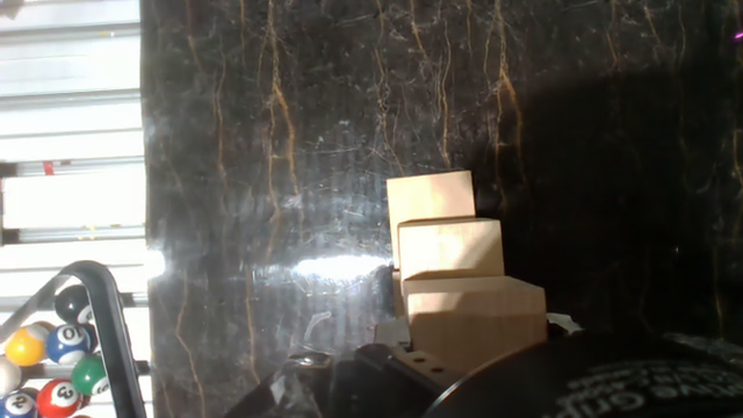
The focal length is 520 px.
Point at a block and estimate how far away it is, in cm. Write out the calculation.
Position in the image: (476, 315)
Opposite edges: (410, 327), (546, 321)
Size in pixels = sqrt((546 - 410)^2 + (327 - 321)^2) = 136 px
Real size: about 4.4 cm
Depth = focal length * real size / size in pixels = 520 * 4.4 / 136 = 16.8 cm
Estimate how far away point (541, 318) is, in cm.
17.2
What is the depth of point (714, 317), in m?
0.328
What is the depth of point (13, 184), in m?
0.353
